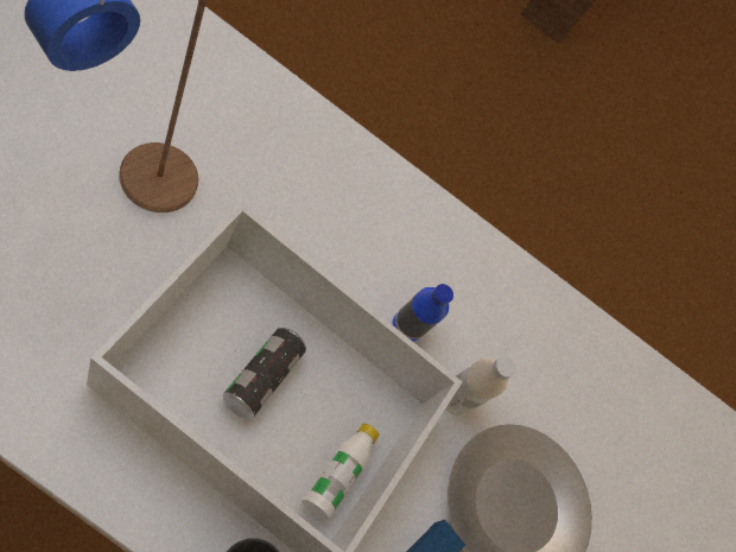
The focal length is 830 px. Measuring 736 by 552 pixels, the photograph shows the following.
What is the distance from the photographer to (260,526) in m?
1.116

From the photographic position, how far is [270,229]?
1161 millimetres

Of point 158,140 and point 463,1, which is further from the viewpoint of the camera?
point 463,1

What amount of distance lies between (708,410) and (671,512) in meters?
0.210

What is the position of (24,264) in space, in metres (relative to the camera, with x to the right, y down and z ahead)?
(-0.475, -0.016, 1.146)

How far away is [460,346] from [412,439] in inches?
9.38

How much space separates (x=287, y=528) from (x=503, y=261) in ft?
1.999

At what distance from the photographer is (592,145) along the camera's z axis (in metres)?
2.703

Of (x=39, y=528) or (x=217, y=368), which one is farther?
(x=39, y=528)

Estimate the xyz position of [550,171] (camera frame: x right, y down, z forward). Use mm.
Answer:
(570, -327, 2594)

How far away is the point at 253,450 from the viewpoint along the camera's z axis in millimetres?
1150

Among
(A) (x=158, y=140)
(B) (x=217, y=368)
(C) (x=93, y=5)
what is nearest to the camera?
(C) (x=93, y=5)

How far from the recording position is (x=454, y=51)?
2.656 m

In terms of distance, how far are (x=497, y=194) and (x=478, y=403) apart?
1.361m

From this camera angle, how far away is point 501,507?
1.242m

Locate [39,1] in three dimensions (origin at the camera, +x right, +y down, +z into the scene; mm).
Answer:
(-325, -272, 820)

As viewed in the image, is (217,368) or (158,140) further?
(158,140)

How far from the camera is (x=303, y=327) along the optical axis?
124.8 centimetres

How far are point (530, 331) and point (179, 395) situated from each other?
0.589 metres

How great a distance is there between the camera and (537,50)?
278.9 centimetres

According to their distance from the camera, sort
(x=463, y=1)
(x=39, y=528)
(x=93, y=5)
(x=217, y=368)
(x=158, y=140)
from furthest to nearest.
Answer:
(x=463, y=1)
(x=39, y=528)
(x=158, y=140)
(x=217, y=368)
(x=93, y=5)

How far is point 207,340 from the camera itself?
1.189m

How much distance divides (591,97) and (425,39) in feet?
1.999
